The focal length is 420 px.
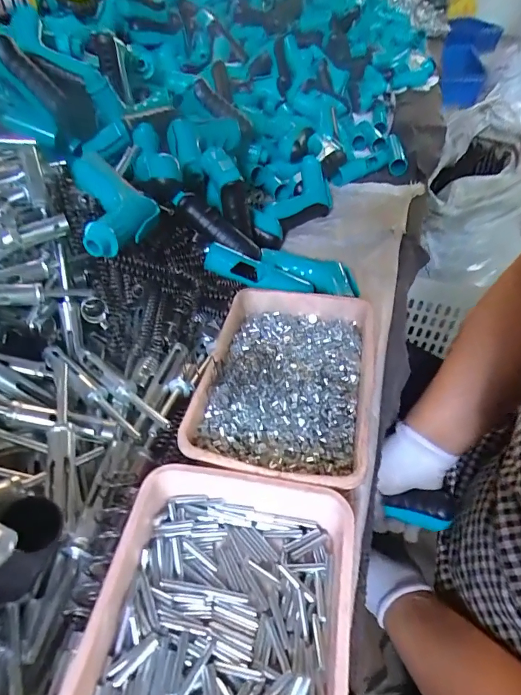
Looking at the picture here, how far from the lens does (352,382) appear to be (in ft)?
1.20

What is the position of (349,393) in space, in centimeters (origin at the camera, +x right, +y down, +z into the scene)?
(7.6, 4.0, 35.7)

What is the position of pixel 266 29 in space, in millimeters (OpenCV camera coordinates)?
(14, -763, 1001)

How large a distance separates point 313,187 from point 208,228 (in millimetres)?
225

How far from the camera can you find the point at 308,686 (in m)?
0.22

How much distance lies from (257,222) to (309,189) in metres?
0.12

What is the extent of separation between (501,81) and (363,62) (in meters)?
1.29

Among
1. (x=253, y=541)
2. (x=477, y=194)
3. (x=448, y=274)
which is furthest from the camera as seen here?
(x=448, y=274)

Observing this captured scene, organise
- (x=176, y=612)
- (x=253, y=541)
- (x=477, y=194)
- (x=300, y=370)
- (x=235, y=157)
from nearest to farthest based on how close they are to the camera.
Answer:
(x=176, y=612) < (x=253, y=541) < (x=300, y=370) < (x=235, y=157) < (x=477, y=194)

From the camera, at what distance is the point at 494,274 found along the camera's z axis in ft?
3.12

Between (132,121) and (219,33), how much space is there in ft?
1.81

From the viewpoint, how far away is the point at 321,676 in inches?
8.98

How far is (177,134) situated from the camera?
54.5 cm

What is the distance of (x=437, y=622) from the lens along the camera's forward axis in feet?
1.20

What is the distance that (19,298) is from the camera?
0.36 meters

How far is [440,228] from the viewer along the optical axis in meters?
0.91

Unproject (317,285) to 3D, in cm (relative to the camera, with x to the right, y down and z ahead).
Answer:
(6.6, -7.1, 47.8)

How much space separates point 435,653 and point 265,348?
0.964 feet

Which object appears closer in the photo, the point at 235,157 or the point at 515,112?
the point at 235,157

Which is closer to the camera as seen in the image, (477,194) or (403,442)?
(403,442)

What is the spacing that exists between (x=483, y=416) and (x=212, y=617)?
331 mm

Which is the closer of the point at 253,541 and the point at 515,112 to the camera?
the point at 253,541

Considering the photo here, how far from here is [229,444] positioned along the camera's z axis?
324mm
